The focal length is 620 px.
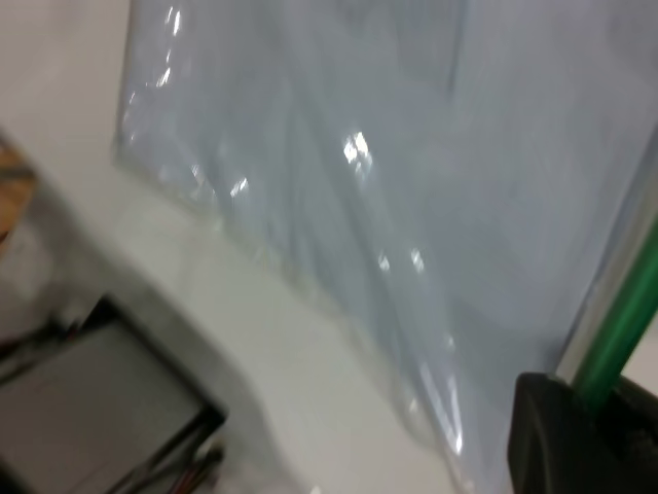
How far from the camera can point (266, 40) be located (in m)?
0.233

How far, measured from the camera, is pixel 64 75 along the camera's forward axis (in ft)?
0.924

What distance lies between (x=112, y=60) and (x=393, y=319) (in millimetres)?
161

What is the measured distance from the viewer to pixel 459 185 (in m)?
0.220

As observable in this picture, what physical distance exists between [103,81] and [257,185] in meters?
0.084

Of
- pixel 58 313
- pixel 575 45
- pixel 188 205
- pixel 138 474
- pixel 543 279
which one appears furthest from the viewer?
pixel 58 313

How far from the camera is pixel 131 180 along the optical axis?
0.286 meters

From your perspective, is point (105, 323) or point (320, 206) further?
point (105, 323)

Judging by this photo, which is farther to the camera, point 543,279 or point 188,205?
point 188,205

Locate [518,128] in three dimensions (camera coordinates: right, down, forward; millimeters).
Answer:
(64, -40, 205)

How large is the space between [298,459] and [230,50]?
0.189 m

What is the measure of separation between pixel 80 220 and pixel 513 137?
20.9 cm

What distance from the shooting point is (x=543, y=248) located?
21.6cm

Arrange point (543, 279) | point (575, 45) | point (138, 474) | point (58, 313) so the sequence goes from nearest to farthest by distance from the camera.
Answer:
point (575, 45)
point (543, 279)
point (138, 474)
point (58, 313)

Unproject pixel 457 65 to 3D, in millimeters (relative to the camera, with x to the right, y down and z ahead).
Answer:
(44, -61, 206)

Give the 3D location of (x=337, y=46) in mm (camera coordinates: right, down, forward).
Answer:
(5, -73, 222)

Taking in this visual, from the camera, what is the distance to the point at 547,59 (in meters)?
0.194

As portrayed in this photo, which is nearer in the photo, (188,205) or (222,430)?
(188,205)

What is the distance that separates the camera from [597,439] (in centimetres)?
10.0

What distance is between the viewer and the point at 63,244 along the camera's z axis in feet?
1.734

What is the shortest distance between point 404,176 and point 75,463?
0.359 meters

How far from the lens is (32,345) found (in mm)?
526

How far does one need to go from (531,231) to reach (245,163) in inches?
4.51
